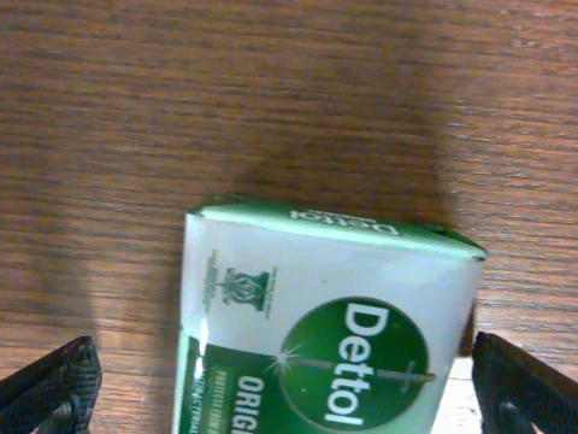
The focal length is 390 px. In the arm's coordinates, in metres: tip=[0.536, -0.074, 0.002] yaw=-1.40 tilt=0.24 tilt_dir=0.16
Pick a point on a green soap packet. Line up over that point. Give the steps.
Green soap packet: pixel (329, 326)
Spot straight below the gripper: (275, 359)
Offset right in the picture: about 0.009 m
Offset up in the picture: about 0.020 m
Picture right, in the arm's axes = (cos(yaw), sin(yaw)) = (cos(-1.40), sin(-1.40)) = (0.170, -0.985)
Picture up, in the arm's axes = (-sin(yaw), cos(yaw)) = (0.985, 0.170)
Move = offset right * picture right + offset up * picture up = 0.009 * (0.170, -0.985) + 0.020 * (0.985, 0.170) = (0.021, -0.005) m
Target = tip + move = (0.536, -0.074) + (0.021, -0.005) = (0.557, -0.079) m
Length of the move = sqrt(0.021^2 + (-0.005)^2) = 0.022 m
Already lined up (within 0.02 m)? 0.022 >= 0.02, so no
